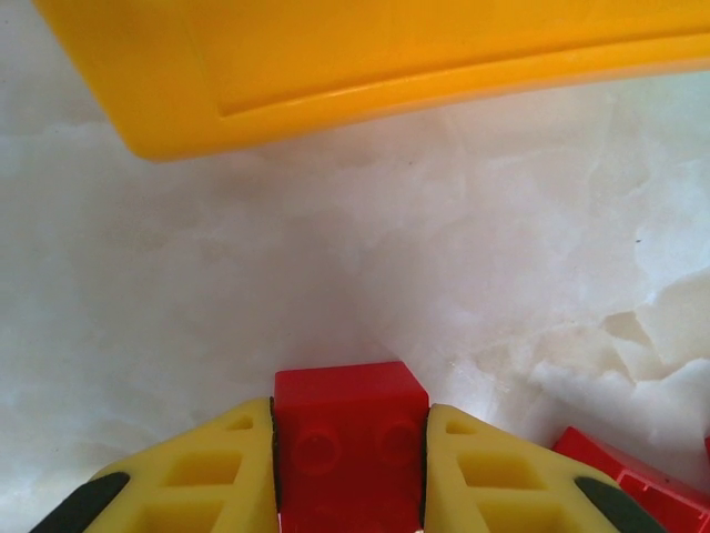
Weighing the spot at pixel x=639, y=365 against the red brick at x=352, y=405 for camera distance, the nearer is the red brick at x=352, y=405.
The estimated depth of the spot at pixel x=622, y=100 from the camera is 106 mm.
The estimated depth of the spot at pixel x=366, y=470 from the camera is 85 mm.
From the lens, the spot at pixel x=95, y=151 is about 94 mm away.
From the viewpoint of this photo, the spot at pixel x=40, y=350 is 98 mm away.
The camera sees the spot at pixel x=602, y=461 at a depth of 97 mm.
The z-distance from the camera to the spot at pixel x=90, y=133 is 94 mm.
